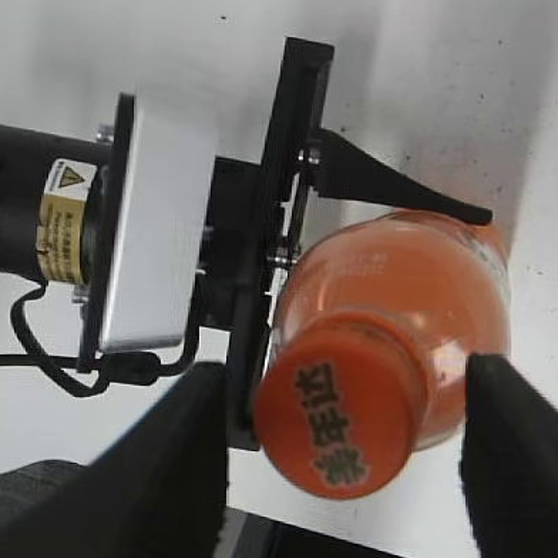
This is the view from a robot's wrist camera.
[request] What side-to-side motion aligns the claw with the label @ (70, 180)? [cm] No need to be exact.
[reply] Left 9 centimeters
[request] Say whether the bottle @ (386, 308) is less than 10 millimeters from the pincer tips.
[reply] No
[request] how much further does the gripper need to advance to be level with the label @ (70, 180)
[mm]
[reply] Approx. 136 millimeters
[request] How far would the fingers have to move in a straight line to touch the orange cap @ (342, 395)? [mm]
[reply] Approx. 6 millimeters
